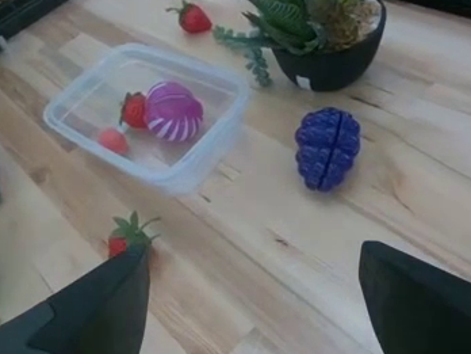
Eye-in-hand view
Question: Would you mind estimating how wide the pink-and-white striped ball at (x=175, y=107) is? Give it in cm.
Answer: 4.9 centimeters.

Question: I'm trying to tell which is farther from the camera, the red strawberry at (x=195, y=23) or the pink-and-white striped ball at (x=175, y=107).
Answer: The red strawberry.

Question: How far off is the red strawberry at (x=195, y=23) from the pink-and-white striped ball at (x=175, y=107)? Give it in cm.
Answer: 17.5 centimeters.

